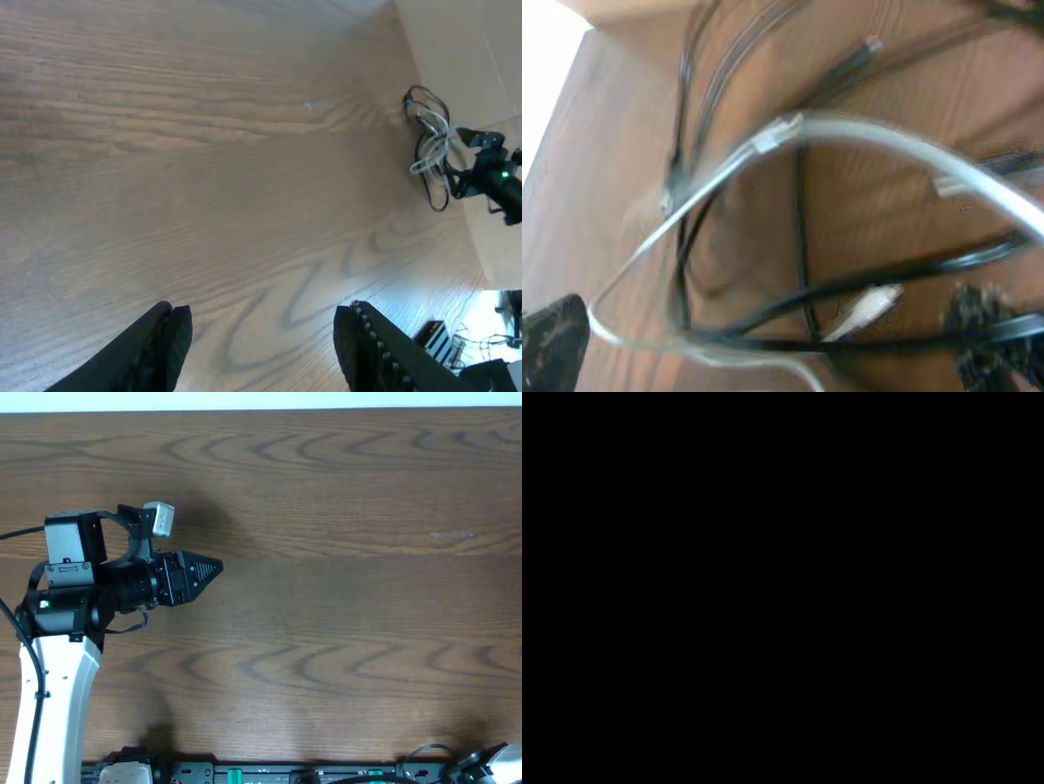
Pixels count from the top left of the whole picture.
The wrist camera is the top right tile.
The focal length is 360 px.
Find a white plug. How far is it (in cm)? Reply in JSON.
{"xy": [861, 310], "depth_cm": 15.8}
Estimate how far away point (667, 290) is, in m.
0.24
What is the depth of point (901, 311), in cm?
14.8
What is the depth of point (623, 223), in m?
0.29
